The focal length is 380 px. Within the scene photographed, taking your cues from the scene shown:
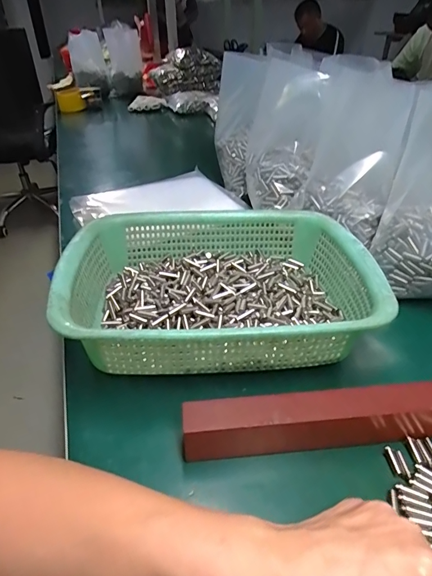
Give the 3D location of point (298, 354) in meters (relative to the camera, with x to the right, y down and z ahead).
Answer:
(0.072, 0.057, 0.332)

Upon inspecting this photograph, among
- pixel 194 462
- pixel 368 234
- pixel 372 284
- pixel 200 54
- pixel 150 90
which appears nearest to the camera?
pixel 194 462

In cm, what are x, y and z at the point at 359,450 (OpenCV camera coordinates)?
(11.0, 12.5, 29.3)

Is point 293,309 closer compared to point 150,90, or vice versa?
point 293,309

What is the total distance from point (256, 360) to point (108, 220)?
24.4 cm

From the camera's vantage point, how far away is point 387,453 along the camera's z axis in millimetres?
289

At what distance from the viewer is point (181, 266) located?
442 mm

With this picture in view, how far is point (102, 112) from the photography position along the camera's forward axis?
1.235 m

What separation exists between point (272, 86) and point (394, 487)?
0.525 meters

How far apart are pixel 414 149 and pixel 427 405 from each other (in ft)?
0.939

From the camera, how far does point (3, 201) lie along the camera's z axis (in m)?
2.218

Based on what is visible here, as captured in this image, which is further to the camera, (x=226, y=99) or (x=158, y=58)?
(x=158, y=58)

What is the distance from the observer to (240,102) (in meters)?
0.666

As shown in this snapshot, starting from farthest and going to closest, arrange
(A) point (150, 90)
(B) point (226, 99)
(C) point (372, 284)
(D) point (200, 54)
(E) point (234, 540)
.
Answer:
1. (A) point (150, 90)
2. (D) point (200, 54)
3. (B) point (226, 99)
4. (C) point (372, 284)
5. (E) point (234, 540)

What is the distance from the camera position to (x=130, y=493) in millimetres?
224

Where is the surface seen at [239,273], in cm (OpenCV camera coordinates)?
(2.7, -1.7, 43.8)

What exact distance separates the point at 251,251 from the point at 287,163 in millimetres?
188

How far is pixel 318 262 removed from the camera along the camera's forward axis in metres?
0.463

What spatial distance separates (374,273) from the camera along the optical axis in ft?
1.176

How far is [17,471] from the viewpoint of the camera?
0.238m

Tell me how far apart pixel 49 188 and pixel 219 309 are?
6.982 feet

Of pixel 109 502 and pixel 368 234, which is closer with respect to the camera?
pixel 109 502

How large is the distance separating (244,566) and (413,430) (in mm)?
182
